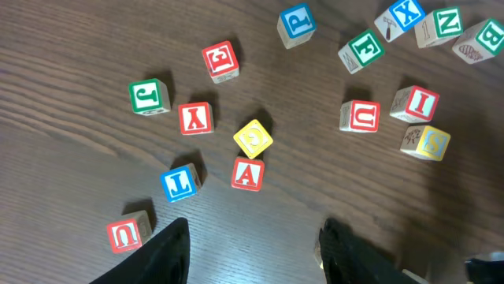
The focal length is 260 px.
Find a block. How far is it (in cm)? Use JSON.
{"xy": [296, 26], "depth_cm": 25.8}
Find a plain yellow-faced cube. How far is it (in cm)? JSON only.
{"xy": [426, 140], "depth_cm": 26.5}
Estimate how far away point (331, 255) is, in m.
0.09
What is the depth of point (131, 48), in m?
0.28
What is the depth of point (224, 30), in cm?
28.7
